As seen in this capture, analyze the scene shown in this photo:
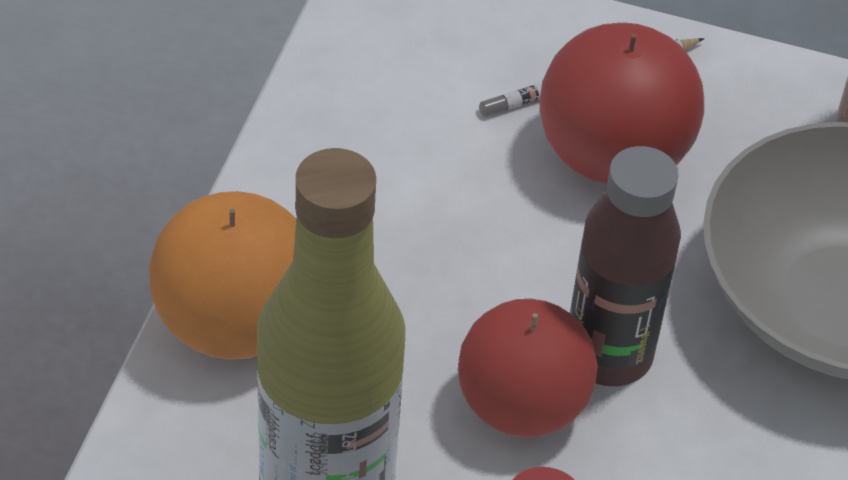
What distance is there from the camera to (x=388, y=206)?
108.8 cm

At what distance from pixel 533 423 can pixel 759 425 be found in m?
0.118

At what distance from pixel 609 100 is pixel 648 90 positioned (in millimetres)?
20

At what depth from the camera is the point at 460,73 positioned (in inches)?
45.33

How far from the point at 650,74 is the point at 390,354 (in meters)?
0.270

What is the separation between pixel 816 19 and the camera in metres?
1.458

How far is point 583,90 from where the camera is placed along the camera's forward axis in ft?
3.462

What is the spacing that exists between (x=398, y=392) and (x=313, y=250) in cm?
10.0

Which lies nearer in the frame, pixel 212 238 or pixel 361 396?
pixel 361 396

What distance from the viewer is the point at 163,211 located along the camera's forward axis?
6.439 feet

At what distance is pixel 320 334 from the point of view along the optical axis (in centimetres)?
83.1

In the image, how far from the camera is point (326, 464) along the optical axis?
884mm

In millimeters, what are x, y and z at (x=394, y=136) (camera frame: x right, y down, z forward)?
(-15, -54, 1119)

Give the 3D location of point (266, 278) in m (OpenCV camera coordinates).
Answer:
(-0.072, 0.018, 0.973)

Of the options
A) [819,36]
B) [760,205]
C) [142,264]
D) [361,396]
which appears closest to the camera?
[361,396]

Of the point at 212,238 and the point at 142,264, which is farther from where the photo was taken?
the point at 142,264

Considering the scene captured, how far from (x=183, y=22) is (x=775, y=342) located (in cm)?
122.5

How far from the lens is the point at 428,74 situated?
1.150 m

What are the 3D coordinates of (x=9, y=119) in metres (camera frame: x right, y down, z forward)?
(-0.392, -0.114, 2.026)

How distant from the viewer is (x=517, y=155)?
1.115 meters

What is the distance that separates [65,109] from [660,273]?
117.2 cm

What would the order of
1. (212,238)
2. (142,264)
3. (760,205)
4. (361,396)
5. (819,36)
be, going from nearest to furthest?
(361,396) < (212,238) < (760,205) < (819,36) < (142,264)

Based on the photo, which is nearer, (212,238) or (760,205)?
(212,238)
